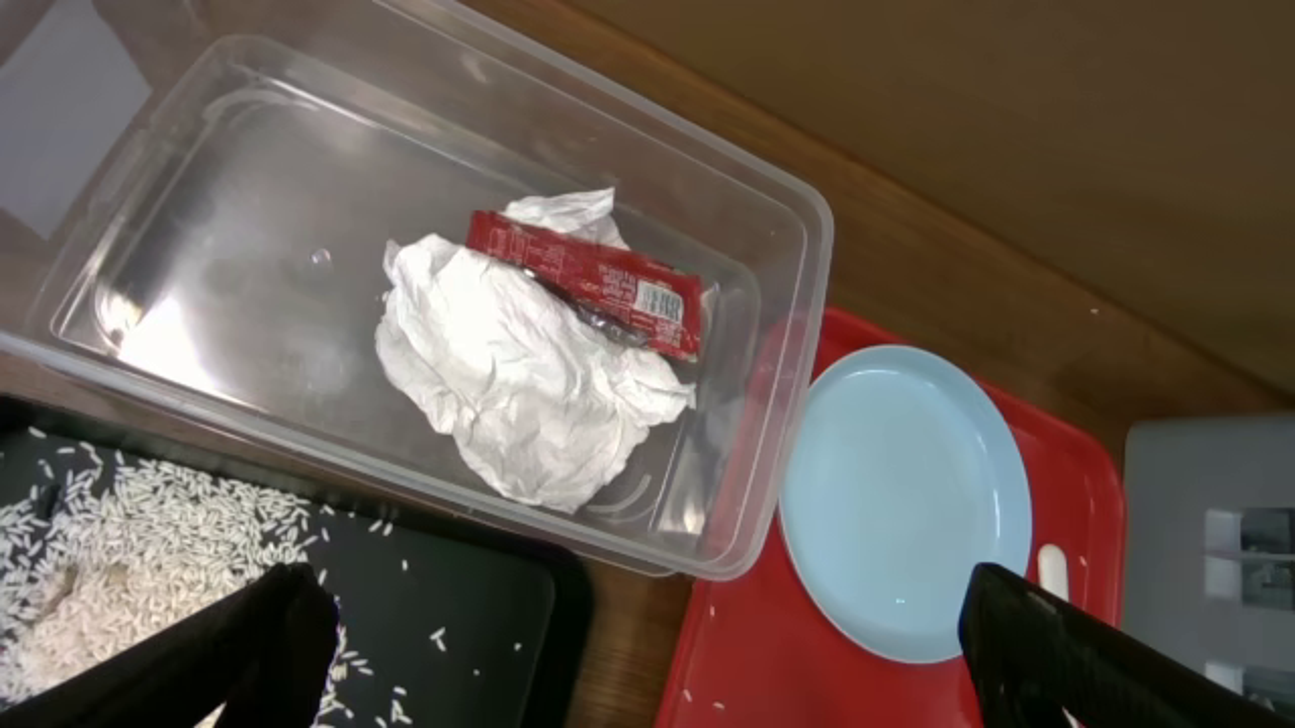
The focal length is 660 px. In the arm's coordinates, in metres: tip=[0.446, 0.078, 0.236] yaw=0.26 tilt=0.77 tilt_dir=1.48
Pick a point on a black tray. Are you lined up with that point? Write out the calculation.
Black tray: pixel (492, 585)
Where the gripper would land if lowered vertically: (483, 555)
Gap right in the picture ≈ 0.006 m
Gap up in the picture ≈ -0.014 m
Picture right, in the arm's axes = (cos(yaw), sin(yaw)) = (cos(0.26), sin(0.26)) = (0.966, 0.257)
Picture up, in the arm's axes = (-sin(yaw), cos(yaw)) = (-0.257, 0.966)
Move = gap right × picture right + gap up × picture up = 0.006 × (0.966, 0.257) + (-0.014) × (-0.257, 0.966) = (0.009, -0.012) m
Target = tip + move = (0.446, 0.078) + (0.009, -0.012) = (0.455, 0.066) m
Length of the move = √(0.009² + (-0.012)²) = 0.015 m
Lined up (within 0.02 m)? 0.015 < 0.02, so yes
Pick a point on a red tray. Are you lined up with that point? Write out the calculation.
Red tray: pixel (771, 670)
Where the gripper would land if lowered vertically: (483, 555)
Gap right in the picture ≈ 0.157 m
Gap up in the picture ≈ -0.059 m
Picture right, in the arm's axes = (cos(yaw), sin(yaw)) = (cos(0.26), sin(0.26)) = (0.966, 0.257)
Picture up, in the arm's axes = (-sin(yaw), cos(yaw)) = (-0.257, 0.966)
Move = gap right × picture right + gap up × picture up = 0.157 × (0.966, 0.257) + (-0.059) × (-0.257, 0.966) = (0.167, -0.017) m
Target = tip + move = (0.446, 0.078) + (0.167, -0.017) = (0.613, 0.061) m
Length of the move = √(0.167² + (-0.017)²) = 0.168 m
Lined up (within 0.02 m)? 0.168 ≥ 0.02, so no
